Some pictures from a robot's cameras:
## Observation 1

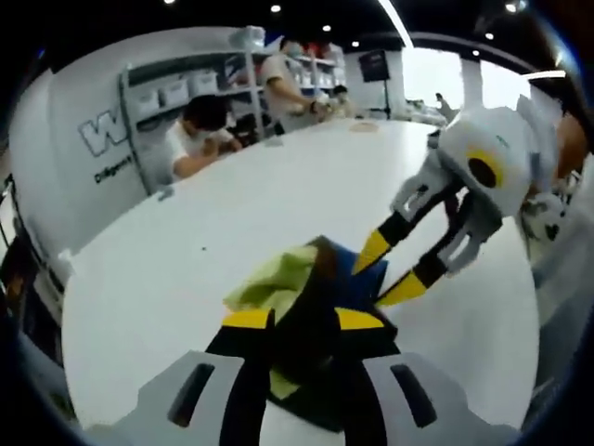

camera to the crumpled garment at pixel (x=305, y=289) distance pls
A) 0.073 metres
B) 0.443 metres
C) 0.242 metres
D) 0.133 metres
D
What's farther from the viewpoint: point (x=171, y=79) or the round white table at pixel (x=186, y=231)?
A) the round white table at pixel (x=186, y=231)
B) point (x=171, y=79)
B
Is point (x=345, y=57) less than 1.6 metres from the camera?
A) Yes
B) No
B
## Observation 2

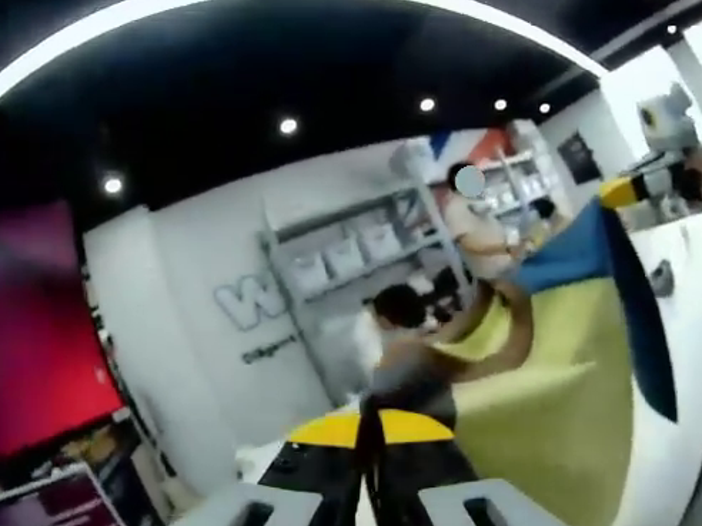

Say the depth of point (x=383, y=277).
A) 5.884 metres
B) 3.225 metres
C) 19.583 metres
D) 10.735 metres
B
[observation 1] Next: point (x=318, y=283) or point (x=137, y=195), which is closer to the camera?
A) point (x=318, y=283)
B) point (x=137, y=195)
A
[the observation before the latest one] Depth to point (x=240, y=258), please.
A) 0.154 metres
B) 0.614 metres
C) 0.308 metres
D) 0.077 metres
C
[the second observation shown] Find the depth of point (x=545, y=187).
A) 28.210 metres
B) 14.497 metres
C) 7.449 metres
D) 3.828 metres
D
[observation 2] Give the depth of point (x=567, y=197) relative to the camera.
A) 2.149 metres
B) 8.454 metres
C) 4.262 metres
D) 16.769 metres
C
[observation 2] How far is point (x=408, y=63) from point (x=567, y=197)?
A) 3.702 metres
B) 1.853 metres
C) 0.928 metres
A
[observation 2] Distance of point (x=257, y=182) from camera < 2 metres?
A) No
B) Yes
A
